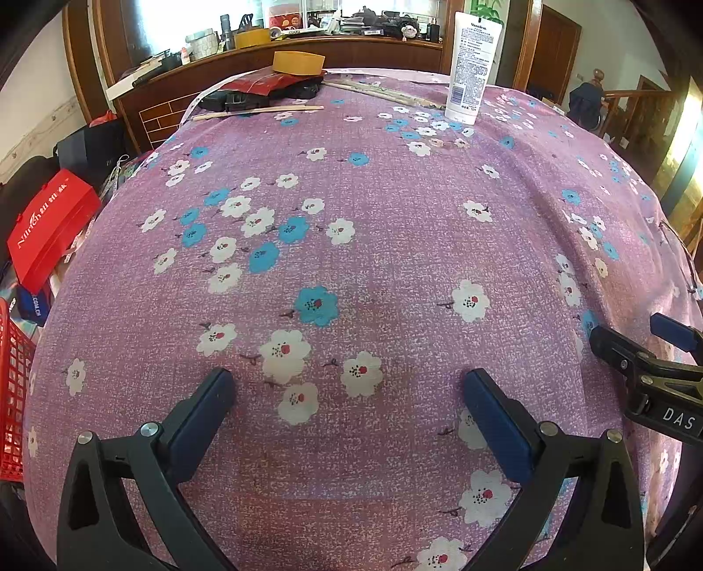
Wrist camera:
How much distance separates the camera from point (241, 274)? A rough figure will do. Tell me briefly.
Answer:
Estimated at 143 millimetres.
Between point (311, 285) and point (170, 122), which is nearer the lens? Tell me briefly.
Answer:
It looks like point (311, 285) is nearer.
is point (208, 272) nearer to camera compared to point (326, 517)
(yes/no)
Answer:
No.
